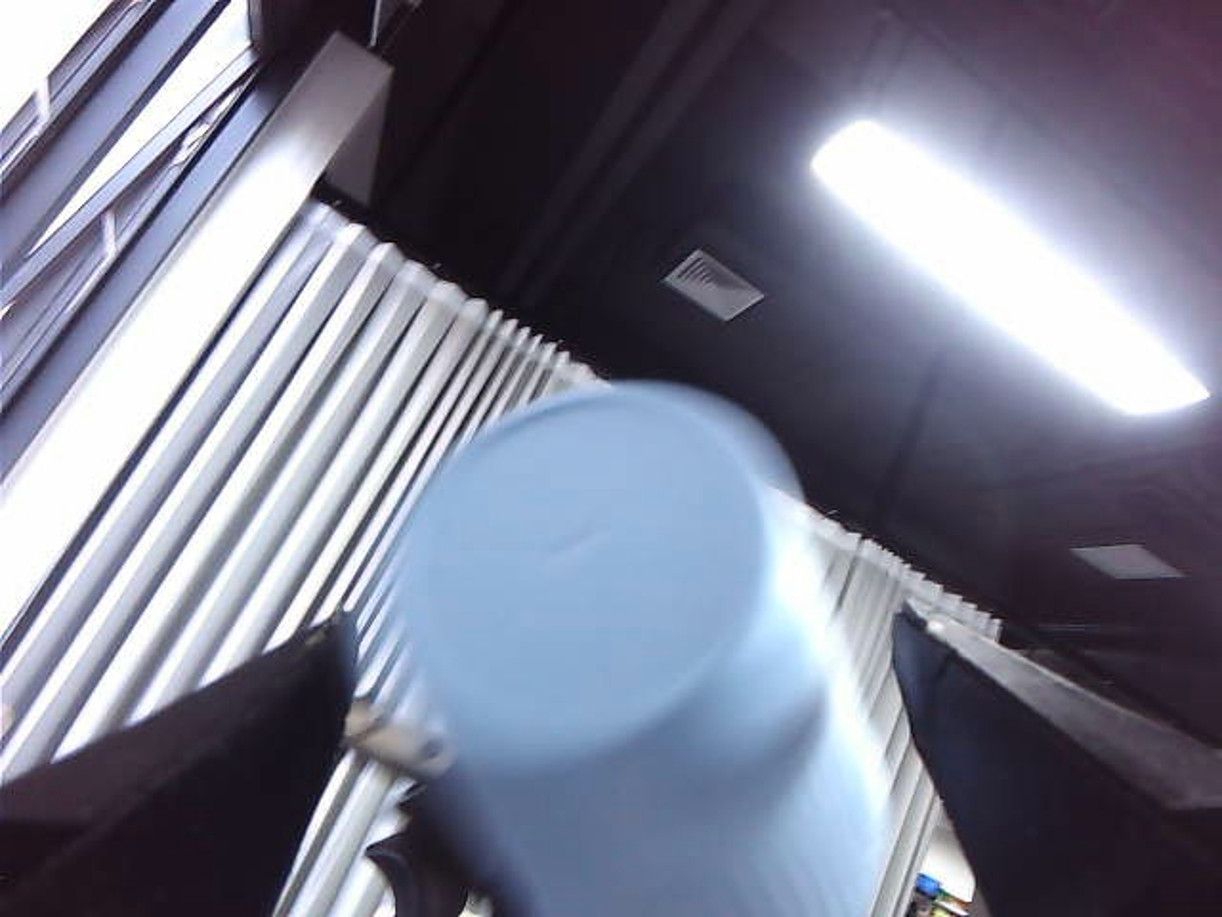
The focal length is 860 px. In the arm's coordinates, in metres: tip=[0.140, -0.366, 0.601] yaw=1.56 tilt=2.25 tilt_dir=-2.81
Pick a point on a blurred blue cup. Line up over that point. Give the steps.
Blurred blue cup: at (573, 574)
Spot straight below the gripper: (541, 834)
Offset right in the image ≈ -0.008 m (measured parallel to the ground, though from here the point appears right of the landing spot)
Offset up in the image ≈ -0.016 m (measured parallel to the ground, though from here the point appears above the landing spot)
Image right, in the arm's axes = (cos(yaw), sin(yaw)) = (cos(1.56), sin(1.56)) = (0.011, 1.000)
Image up, in the arm's axes = (-sin(yaw), cos(yaw)) = (-1.000, 0.011)
Move = offset right × image right + offset up × image up = -0.008 × (0.011, 1.000) + (-0.016) × (-1.000, 0.011) = (0.016, -0.008) m
Goal = tip + move = (0.140, -0.366) + (0.016, -0.008) = (0.156, -0.374) m
Length of the move = √(0.016² + (-0.008)²) = 0.018 m
Lined up to begin with (within 0.02 m)? 0.018 < 0.02, so yes
